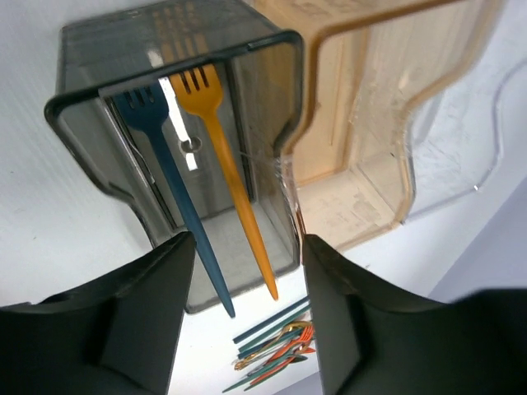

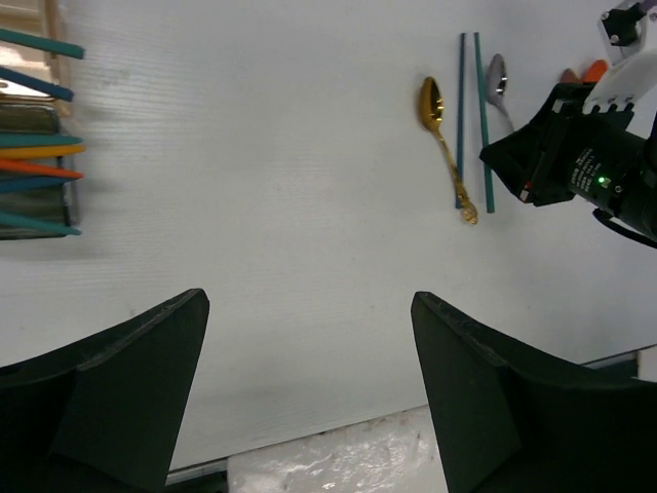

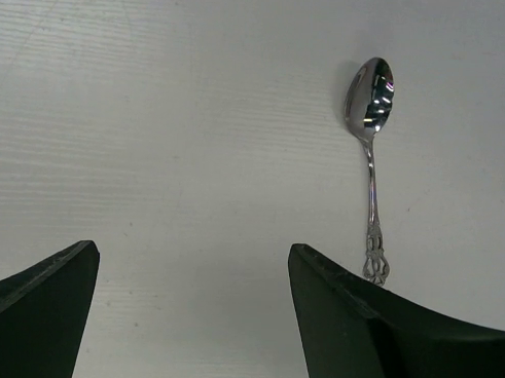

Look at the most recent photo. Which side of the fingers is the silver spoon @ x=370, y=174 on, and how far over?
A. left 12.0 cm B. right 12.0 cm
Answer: B
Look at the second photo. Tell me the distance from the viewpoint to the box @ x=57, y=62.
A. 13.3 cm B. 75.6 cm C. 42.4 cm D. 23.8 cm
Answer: D
